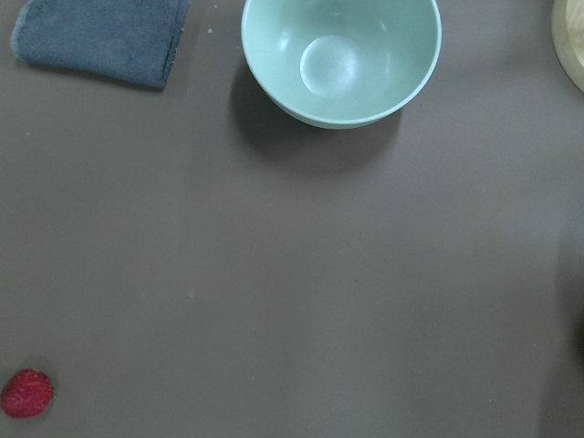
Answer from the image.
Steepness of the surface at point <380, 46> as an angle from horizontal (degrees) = 32°
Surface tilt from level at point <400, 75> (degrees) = 61°
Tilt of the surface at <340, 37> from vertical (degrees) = 83°
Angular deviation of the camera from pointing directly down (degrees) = 7°
